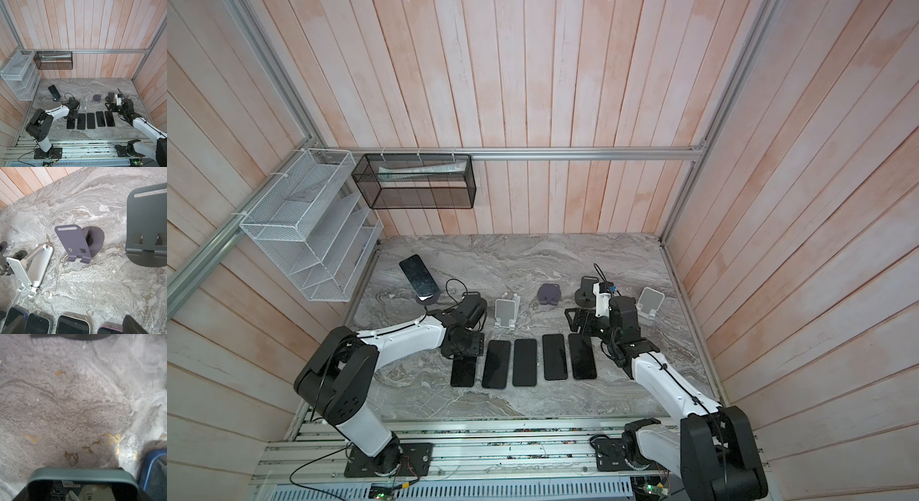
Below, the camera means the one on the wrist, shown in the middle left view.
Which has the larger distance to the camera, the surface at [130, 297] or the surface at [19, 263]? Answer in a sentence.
Comparing the surface at [130, 297] with the surface at [19, 263], the object at greater depth is the surface at [19, 263].

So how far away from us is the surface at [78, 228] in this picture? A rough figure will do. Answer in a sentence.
In this image, the depth of the surface at [78, 228] is roughly 20 cm.

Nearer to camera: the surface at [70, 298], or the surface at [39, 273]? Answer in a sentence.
Of the surface at [70, 298] and the surface at [39, 273], nearest the camera position is the surface at [70, 298].

